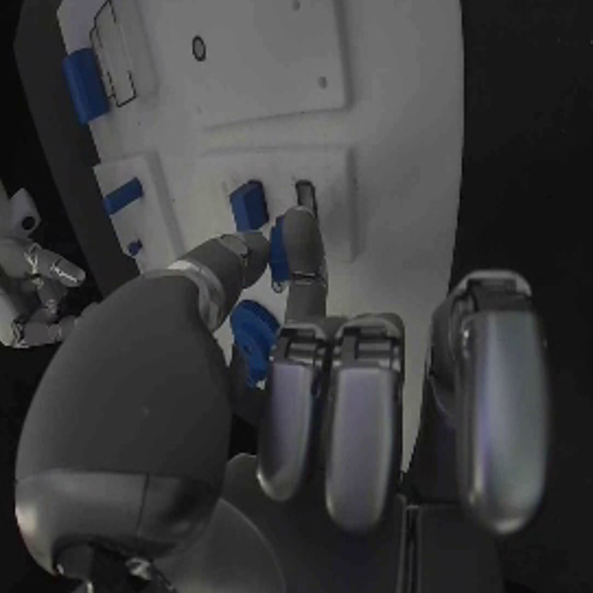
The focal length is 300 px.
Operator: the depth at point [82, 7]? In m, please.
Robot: Around 0.184 meters.
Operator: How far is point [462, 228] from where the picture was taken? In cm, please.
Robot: Around 13.2 centimeters.
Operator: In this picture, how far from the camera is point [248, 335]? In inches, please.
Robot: Around 9.7 inches.
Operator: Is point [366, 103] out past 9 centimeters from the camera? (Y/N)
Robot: Y.
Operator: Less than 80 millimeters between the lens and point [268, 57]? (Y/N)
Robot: N.
